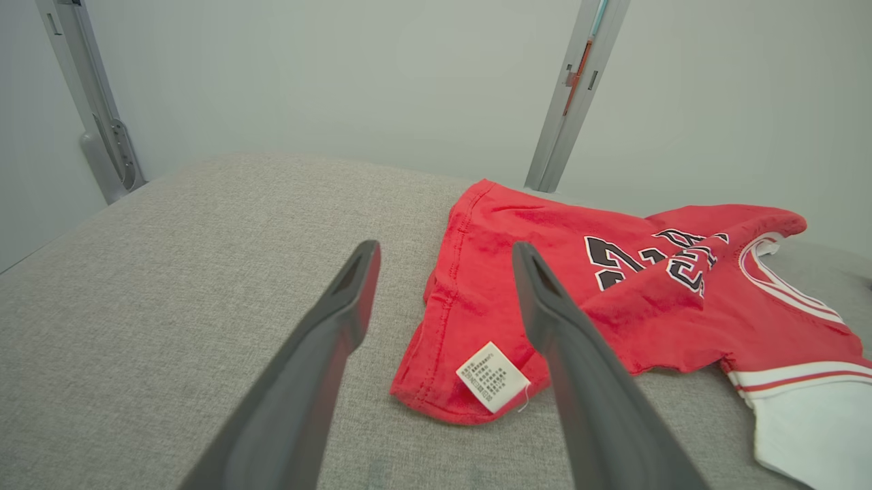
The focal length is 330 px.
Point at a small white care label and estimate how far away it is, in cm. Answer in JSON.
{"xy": [488, 373], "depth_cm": 17.3}
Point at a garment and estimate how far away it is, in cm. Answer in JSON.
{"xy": [679, 295], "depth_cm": 26.1}
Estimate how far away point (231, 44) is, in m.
0.655
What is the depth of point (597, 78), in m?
0.629
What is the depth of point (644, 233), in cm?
35.7
